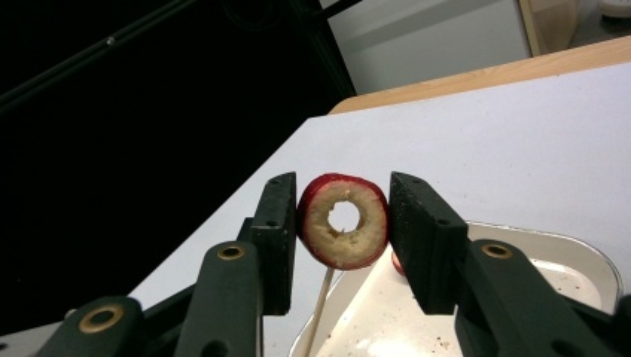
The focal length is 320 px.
Question: Which one is farther, camera-wise: the point at (277, 267) or the point at (604, 194)? Answer in a sentence.
Answer: Ranking the point at (277, 267) and the point at (604, 194) by depth, the farther comes out as the point at (604, 194).

Question: the depth at the point at (566, 229) (centimeters)? Round it. Answer in a sentence.
Answer: The range from the camera to the point at (566, 229) is 20 centimeters.

Question: Which is closer to where the photo was taken from, the point at (523, 268) or the point at (548, 220)? Answer in a sentence.
Answer: From the camera's viewpoint, the closer of the point at (523, 268) and the point at (548, 220) is the point at (523, 268).

Question: Tell me which of the point at (506, 30) and the point at (627, 125) sits nearer to the lens. Answer in a sentence.
Answer: In this photo, of the point at (506, 30) and the point at (627, 125), the one closer to the camera is the point at (627, 125).

Question: distance from the point at (523, 268) to the point at (548, 220) (centimeters)? Round it. Reply in plain English.
Answer: Straight-line distance, the point at (523, 268) to the point at (548, 220): 19 centimeters.

